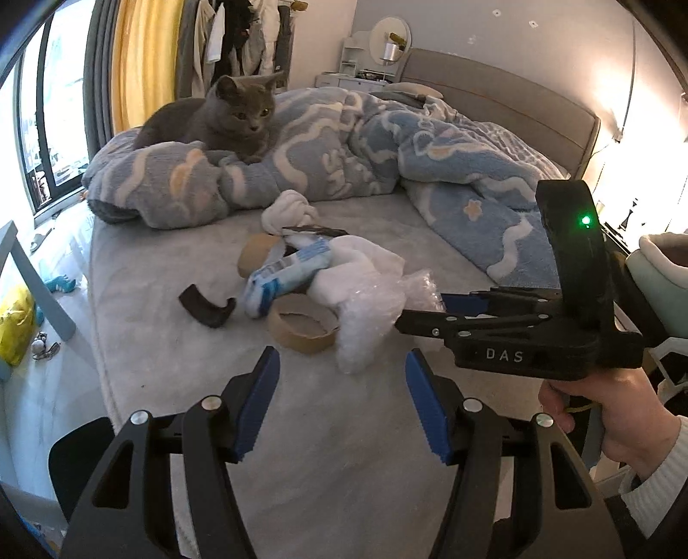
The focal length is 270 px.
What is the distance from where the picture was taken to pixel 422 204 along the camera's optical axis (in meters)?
0.409

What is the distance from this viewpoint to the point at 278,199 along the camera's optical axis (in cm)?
29.3

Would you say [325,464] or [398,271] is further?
[398,271]

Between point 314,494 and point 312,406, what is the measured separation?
0.059 meters

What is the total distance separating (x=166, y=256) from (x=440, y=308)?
27.4cm

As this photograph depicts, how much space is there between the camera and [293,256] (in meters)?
0.185

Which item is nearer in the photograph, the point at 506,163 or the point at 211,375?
the point at 211,375

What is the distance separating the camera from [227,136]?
1.007ft

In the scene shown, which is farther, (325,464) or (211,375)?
(211,375)

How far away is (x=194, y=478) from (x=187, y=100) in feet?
1.744

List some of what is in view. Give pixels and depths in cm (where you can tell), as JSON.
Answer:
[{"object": "grey cat", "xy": [224, 116], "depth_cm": 28.0}, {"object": "black bin", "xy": [82, 456]}, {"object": "blue-white packet", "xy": [288, 275], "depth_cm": 18.0}, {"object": "brown tape core", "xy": [303, 323], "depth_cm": 20.9}, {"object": "blue patterned blanket", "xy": [452, 172], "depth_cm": 33.6}]

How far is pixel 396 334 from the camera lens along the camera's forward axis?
8.40 inches

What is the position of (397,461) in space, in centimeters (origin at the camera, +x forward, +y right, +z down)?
(13.7, 3.5, 11.1)

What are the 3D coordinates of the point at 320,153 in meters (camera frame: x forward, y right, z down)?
(0.351, -0.031, -0.192)

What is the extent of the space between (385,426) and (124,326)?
0.232 m

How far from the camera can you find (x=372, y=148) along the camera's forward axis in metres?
0.425

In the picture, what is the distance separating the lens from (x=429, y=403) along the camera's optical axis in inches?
3.12

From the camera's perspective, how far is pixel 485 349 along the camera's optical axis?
0.117 m
